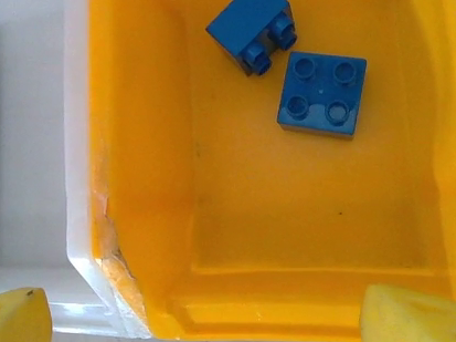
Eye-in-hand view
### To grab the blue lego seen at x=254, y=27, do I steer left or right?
From what I can see, right.

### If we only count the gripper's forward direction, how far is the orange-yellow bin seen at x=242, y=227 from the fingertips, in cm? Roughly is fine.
10 centimetres from the fingertips.

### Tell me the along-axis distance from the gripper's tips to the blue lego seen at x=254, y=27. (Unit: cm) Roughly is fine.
11 centimetres.

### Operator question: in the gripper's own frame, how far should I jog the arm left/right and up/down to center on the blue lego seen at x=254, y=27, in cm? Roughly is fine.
To center the blue lego seen at x=254, y=27 on the tool axis, the gripper moves 2 centimetres to the right and 4 centimetres up.

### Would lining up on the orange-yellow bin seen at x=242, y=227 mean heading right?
yes

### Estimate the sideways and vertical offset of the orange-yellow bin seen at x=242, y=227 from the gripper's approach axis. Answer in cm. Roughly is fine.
It's 2 centimetres to the right and 5 centimetres down in the gripper's frame.

